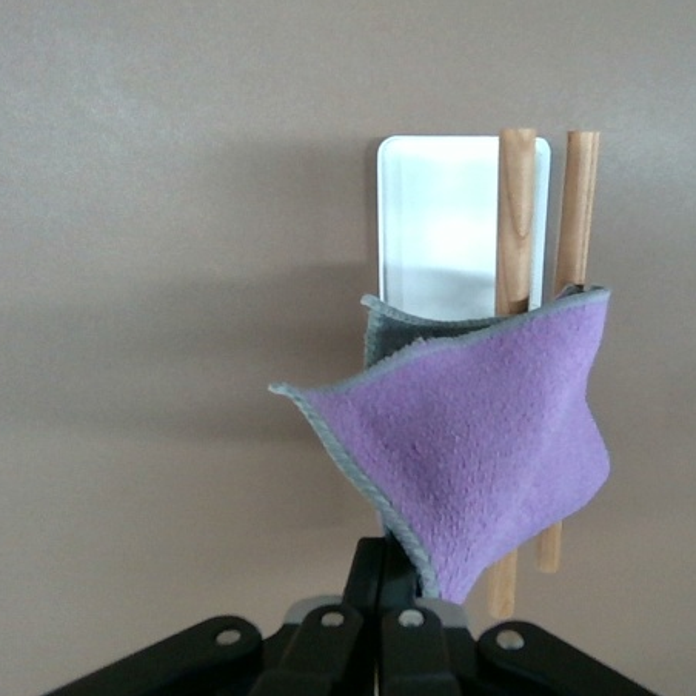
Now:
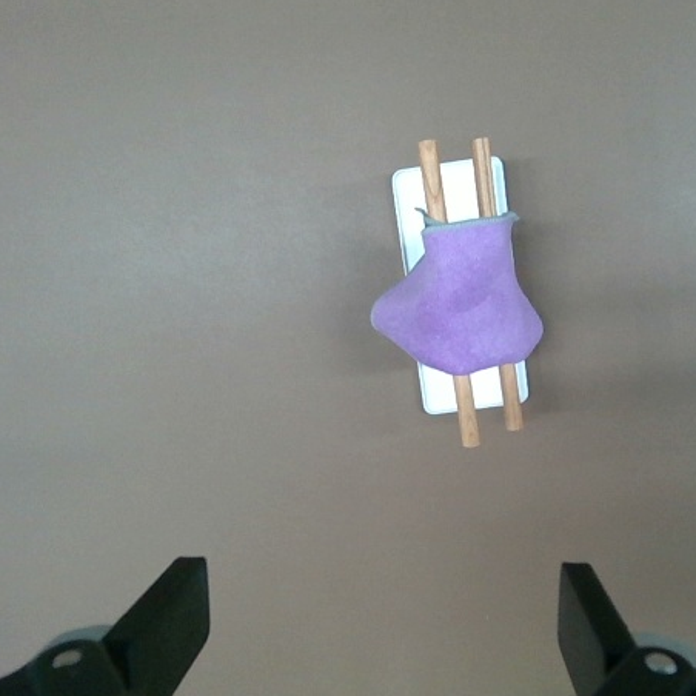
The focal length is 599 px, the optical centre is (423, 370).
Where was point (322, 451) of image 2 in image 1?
[222, 553]
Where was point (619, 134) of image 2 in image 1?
out of view
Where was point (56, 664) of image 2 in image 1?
on the gripper
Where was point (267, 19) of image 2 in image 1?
out of view
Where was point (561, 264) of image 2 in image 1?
hidden
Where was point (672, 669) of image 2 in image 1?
on the gripper
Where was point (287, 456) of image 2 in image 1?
[163, 562]
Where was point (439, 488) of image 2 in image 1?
hidden
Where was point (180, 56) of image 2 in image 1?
out of view
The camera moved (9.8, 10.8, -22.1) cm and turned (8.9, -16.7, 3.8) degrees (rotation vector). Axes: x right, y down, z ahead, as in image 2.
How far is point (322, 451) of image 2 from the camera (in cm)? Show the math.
Same point in image 1: (222, 553)
Lens distortion: small
Without the rotation = (222, 553) rotated by (-8.9, 16.7, -3.8) degrees = (413, 656)
Shift in y = 656 − 451 = 205 px
Pixels from centre = 656 − 370 = 286 px
Depth = (focal length × move down − pixels from centre × move ahead) ÷ shift = (599 × 10.8 − 286 × (-22.1)) ÷ 205 = (6469.2 − (-6320.6)) ÷ 205 = 12789.8 ÷ 205 = 62.4 cm
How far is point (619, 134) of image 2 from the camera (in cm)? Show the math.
Same point in image 1: out of view, so can't triangulate
Depth ≈ 56.5 cm
